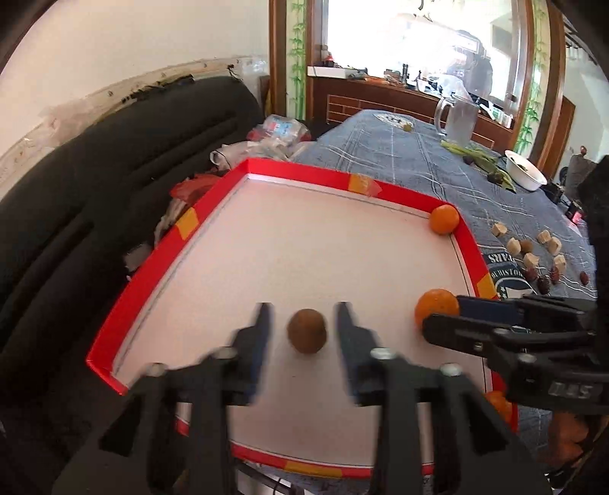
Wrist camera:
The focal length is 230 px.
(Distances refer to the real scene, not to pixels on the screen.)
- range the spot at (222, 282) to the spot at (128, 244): 0.643m
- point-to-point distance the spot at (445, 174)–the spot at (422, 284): 0.285m
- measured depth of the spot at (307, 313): 0.124m
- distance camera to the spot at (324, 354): 0.129m
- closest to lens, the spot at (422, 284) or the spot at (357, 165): the spot at (422, 284)
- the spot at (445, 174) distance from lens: 0.346m
